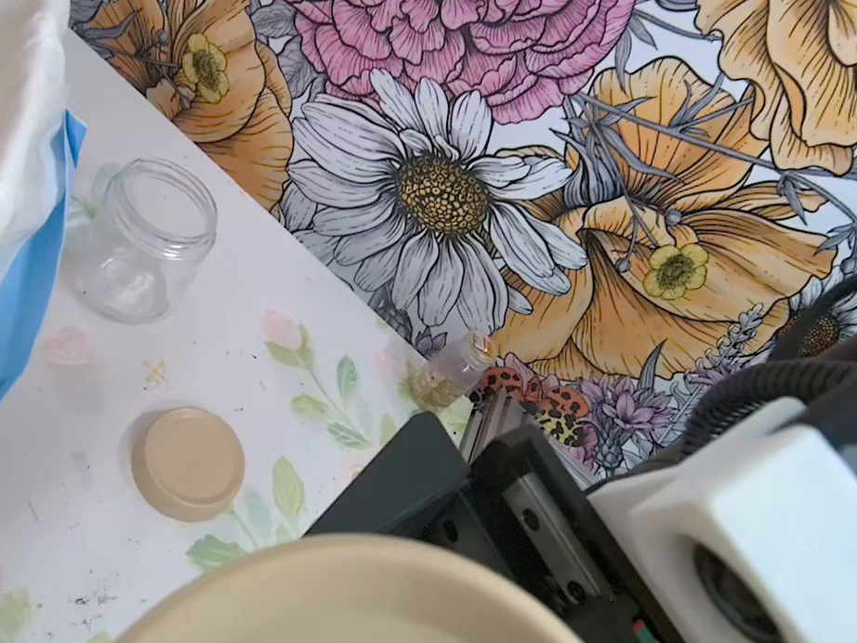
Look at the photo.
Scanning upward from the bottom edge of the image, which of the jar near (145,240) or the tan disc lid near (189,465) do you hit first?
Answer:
The tan disc lid
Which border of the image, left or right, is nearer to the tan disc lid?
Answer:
Left
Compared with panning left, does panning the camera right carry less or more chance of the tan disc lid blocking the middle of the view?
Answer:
Less
